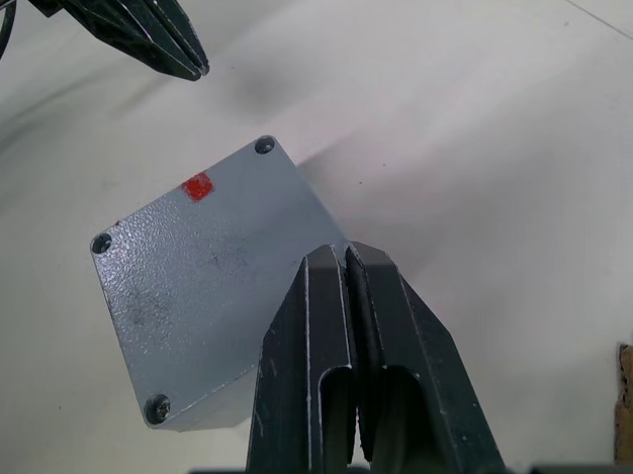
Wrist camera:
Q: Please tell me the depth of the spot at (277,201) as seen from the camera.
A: 0.133m.
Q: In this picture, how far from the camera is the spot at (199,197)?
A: 0.139m.
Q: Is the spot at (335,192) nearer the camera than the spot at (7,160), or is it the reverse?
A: The spot at (335,192).
